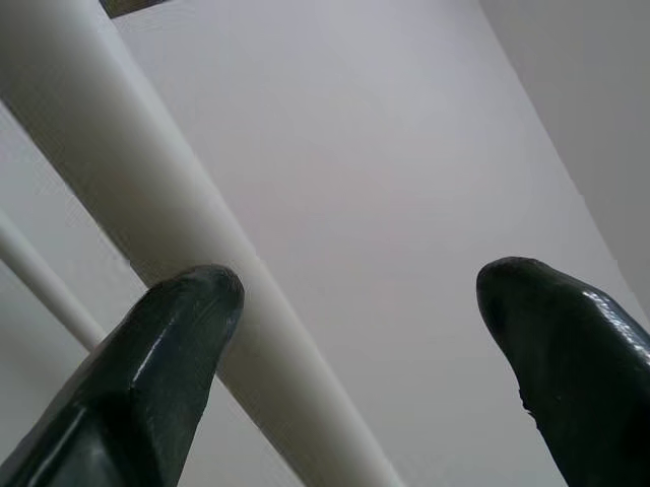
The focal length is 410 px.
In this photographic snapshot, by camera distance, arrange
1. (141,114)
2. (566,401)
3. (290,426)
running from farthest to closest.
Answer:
1. (290,426)
2. (141,114)
3. (566,401)

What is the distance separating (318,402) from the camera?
11.8 centimetres

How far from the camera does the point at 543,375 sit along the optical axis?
0.074 m

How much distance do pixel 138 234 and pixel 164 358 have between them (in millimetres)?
41

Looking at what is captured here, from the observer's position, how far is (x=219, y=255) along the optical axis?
0.101 meters

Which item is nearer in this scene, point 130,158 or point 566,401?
point 566,401

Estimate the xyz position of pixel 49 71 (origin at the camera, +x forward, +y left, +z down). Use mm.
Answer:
(81, 54, -32)

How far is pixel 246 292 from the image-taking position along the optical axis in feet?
0.337

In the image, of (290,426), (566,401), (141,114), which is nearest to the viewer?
(566,401)

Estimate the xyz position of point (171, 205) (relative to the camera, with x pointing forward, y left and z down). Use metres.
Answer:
(0.094, 0.035, -0.007)

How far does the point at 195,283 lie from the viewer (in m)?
0.079

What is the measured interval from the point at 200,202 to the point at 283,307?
0.120ft

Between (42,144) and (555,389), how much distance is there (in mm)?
111

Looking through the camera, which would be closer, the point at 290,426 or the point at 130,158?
the point at 130,158

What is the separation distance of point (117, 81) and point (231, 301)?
0.052 metres

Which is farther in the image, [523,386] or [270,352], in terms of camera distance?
[270,352]

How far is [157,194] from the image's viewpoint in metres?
0.093

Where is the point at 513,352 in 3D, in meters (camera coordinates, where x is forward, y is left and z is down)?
(0.085, -0.039, 0.024)

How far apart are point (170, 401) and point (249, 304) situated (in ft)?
0.132

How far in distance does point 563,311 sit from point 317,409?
74 millimetres

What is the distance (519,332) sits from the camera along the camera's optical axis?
83 mm

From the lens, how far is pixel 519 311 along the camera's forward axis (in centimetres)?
8.4

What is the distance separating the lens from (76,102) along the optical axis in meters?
0.084
